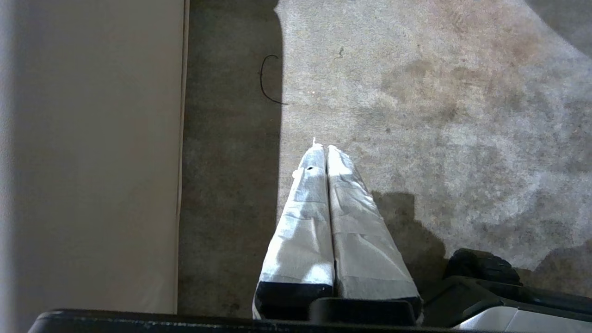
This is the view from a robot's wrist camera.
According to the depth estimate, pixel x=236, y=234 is 56.0 cm from the camera.
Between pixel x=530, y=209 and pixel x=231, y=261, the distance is 57.9 cm.
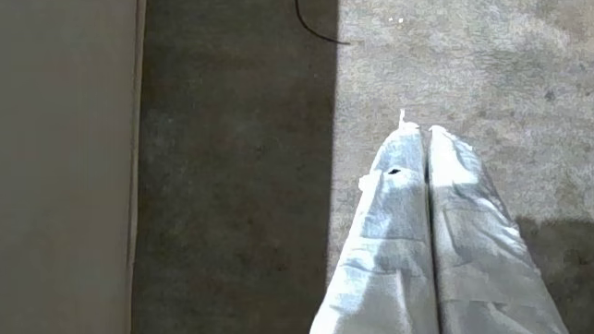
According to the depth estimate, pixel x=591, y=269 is 53.6 cm from the camera.
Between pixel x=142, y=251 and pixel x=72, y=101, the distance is 27.9 cm.
